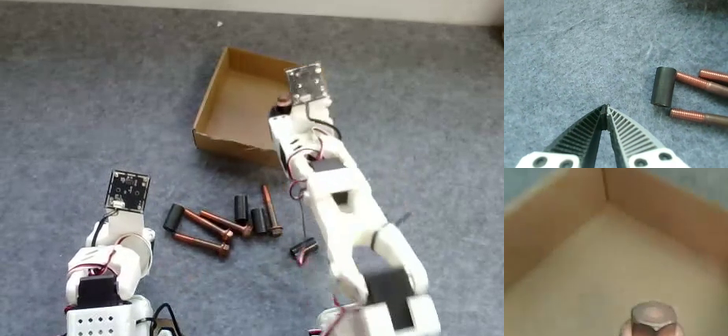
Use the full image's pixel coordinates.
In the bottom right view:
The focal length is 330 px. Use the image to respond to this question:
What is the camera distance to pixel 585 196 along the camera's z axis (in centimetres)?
25.5

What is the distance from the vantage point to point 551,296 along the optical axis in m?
0.225

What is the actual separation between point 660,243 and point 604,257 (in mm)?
44

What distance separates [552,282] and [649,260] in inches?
2.71

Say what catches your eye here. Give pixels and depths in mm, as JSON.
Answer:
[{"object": "cardboard box", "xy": [689, 216], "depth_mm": 222}, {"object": "sleeved bolt", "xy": [652, 326], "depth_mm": 98}]

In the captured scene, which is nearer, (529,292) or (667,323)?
(667,323)

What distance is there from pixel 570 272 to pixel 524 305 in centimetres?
3.6

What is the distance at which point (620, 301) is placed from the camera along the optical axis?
22.0 cm

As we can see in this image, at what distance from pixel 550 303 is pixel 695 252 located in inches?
4.19

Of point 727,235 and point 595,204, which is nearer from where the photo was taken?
point 727,235

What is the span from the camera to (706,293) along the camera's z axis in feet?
0.724

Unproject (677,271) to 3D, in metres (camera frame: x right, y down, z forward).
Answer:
(0.044, 0.013, 0.234)

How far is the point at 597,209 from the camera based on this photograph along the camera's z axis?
0.269 meters

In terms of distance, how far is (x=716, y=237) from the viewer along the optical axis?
0.707ft

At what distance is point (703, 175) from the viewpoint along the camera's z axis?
301 mm

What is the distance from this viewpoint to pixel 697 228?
0.223m

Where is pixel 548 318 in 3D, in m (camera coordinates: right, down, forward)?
(-0.042, 0.042, 0.215)

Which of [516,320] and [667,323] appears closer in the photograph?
[667,323]
